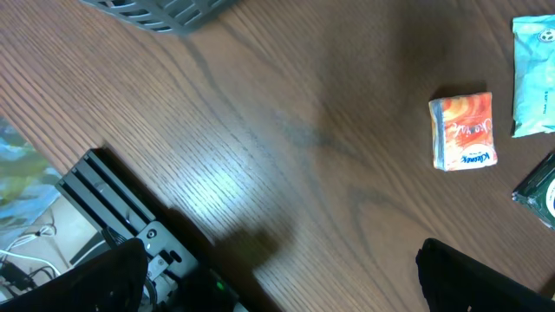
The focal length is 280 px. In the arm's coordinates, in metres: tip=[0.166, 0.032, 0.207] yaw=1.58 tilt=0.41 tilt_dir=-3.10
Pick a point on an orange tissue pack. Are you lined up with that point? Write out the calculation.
Orange tissue pack: pixel (461, 113)
Going straight down, the gripper lands at: (281, 176)
Offset right in the picture ≈ 0.174 m
Offset up in the picture ≈ 0.069 m
Picture right, in the arm's axes = (cos(yaw), sin(yaw)) = (cos(1.58), sin(1.58)) = (-0.009, 1.000)
Picture up, in the arm's axes = (-sin(yaw), cos(yaw)) = (-1.000, -0.009)
Move = offset right * picture right + offset up * picture up = 0.174 * (-0.009, 1.000) + 0.069 * (-1.000, -0.009) = (-0.071, 0.173) m
Target = tip + move = (0.166, 0.032) + (-0.071, 0.173) = (0.095, 0.205) m
Distance to move = sqrt((-0.071)^2 + 0.173^2) = 0.187 m
Lined up (within 0.02 m)? 0.187 >= 0.02, so no
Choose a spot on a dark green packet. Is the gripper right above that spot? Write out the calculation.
Dark green packet: pixel (534, 191)
Going straight down, the gripper lands at: (281, 176)
Offset right in the picture ≈ 0.261 m
Offset up in the picture ≈ -0.008 m
Picture right, in the arm's axes = (cos(yaw), sin(yaw)) = (cos(1.58), sin(1.58)) = (-0.009, 1.000)
Picture up, in the arm's axes = (-sin(yaw), cos(yaw)) = (-1.000, -0.009)
Move = offset right * picture right + offset up * picture up = 0.261 * (-0.009, 1.000) + (-0.008) * (-1.000, -0.009) = (0.006, 0.261) m
Target = tip + move = (0.166, 0.032) + (0.006, 0.261) = (0.172, 0.293) m
Distance to move = sqrt(0.006^2 + 0.261^2) = 0.261 m
Lined up (within 0.02 m)? 0.261 >= 0.02, so no
